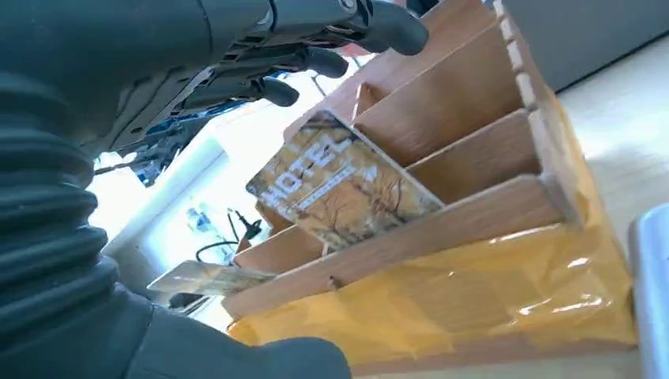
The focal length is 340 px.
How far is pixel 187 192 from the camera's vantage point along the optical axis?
954 mm

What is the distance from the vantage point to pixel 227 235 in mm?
968

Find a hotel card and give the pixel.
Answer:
[340,189]

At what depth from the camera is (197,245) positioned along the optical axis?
105.4 centimetres

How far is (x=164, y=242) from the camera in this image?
114.1cm
